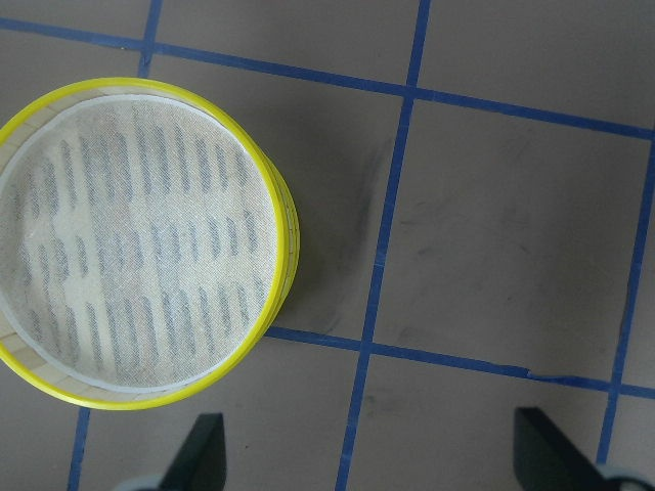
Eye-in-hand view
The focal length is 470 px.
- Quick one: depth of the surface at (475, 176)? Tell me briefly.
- That's 43.4 centimetres.
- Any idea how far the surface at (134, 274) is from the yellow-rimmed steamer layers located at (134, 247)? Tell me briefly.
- roughly 2.0 centimetres
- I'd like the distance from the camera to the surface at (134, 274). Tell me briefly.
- 34.3 centimetres from the camera.
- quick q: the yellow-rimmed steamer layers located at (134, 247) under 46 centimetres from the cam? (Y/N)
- Y
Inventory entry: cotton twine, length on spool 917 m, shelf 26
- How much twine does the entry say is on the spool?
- The entry lists 917 m of twine on the spool.
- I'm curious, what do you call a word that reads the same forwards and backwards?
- A palindrome
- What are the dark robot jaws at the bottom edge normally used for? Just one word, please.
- Grasping
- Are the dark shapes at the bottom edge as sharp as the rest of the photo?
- No, they look blurrier than the rest of the scene.
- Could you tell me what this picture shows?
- A round object with a yellow rim and a pale, dash-patterned top sits on a grey surface marked with a grid of blue lines.
